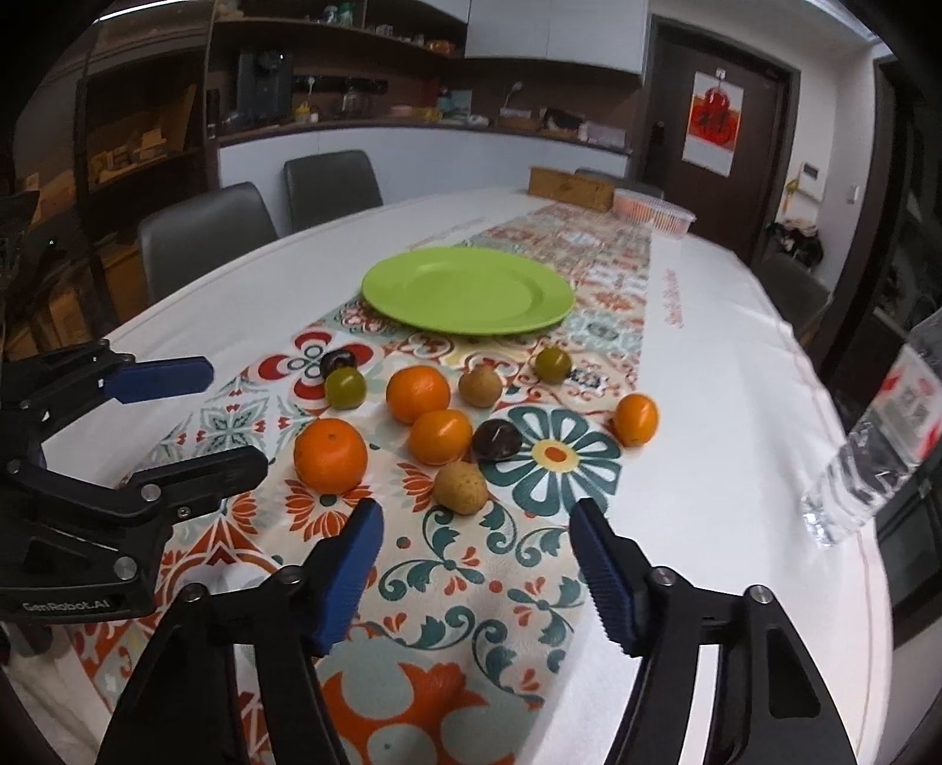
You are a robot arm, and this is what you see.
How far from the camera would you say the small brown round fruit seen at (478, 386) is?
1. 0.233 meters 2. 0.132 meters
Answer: 1
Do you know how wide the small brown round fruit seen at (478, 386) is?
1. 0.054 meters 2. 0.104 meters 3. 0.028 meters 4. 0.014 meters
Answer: 3
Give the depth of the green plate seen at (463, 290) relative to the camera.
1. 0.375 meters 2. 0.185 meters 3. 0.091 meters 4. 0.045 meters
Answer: 1
